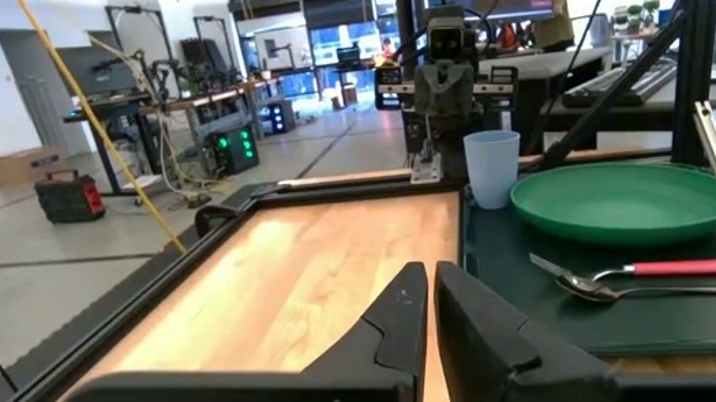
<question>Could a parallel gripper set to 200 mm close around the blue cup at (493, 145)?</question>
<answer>Yes.</answer>
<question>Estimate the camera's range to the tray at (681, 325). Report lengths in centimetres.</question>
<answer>Around 36.3 cm.</answer>
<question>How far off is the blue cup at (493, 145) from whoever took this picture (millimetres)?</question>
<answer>Around 620 mm.</answer>
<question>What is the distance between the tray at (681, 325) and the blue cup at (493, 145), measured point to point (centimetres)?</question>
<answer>Around 33.3 cm.</answer>
